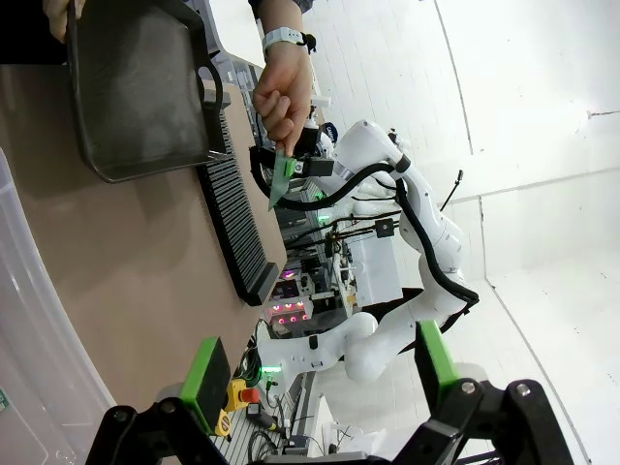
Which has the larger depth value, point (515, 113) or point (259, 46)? Point (515, 113) is more distant.
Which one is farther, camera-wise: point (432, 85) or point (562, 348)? Point (432, 85) is the farther one.
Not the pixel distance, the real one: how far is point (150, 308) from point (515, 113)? That's roughly 15.0 feet.
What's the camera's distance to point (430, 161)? Depth: 13.3 feet.
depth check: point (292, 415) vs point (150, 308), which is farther The more distant is point (292, 415).
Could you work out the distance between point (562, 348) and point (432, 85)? The distance is about 10.8 feet.
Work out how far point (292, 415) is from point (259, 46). That's roughly 5.0 feet.
